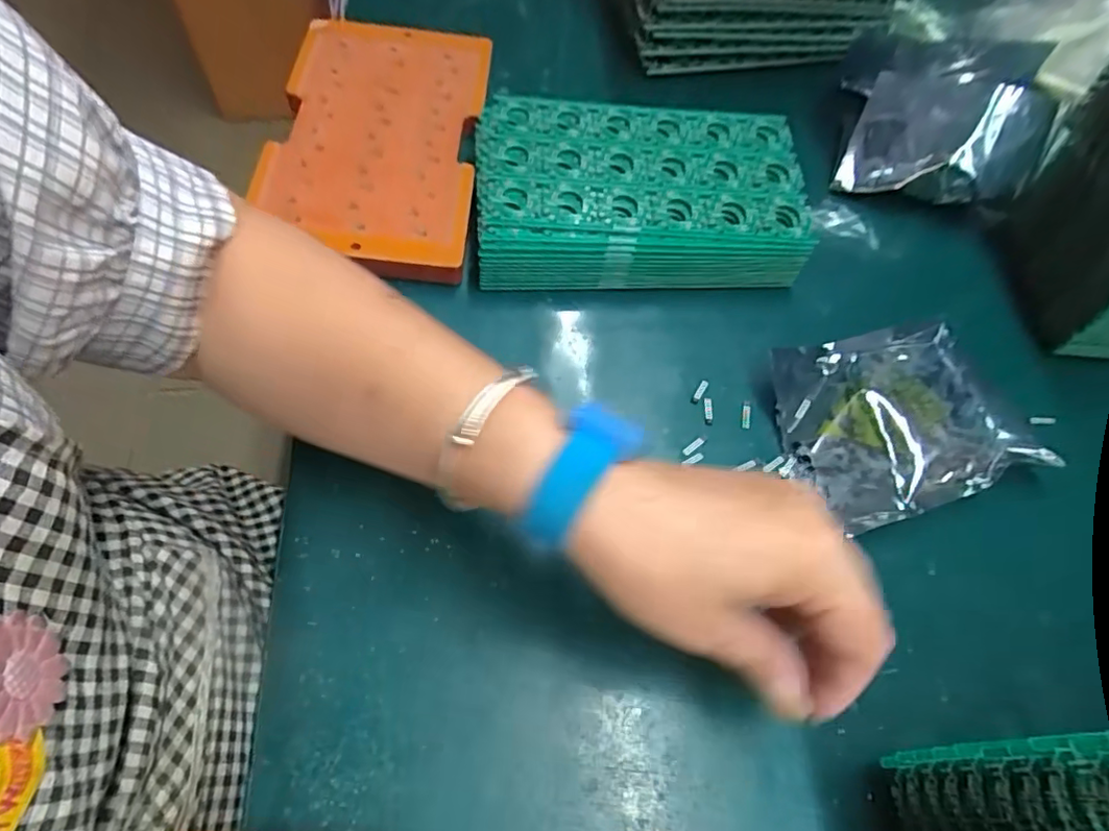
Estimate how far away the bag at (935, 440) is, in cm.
33.3
